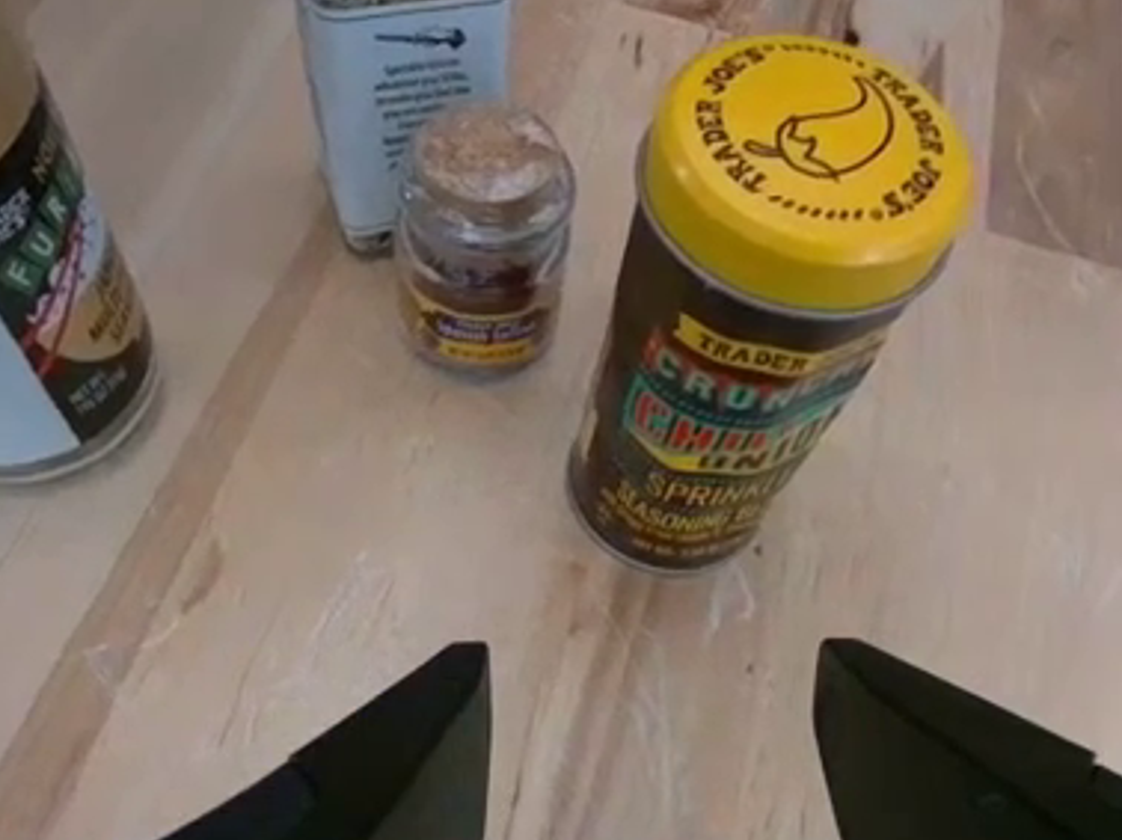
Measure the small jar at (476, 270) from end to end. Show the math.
Actual size ≈ 6.2 cm
Endpoints: (462, 369), (500, 104)
Apparent size = √((500 - 462)² + (369 - 104)²) = 268 px
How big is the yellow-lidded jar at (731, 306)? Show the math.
Actual size ≈ 11.2 cm
Endpoints: (602, 538), (872, 57)
Apparent size = √((872 - 602)² + (538 - 57)²) = 552 px
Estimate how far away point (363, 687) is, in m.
0.210
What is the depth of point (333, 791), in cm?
6.8
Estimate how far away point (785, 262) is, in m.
0.135
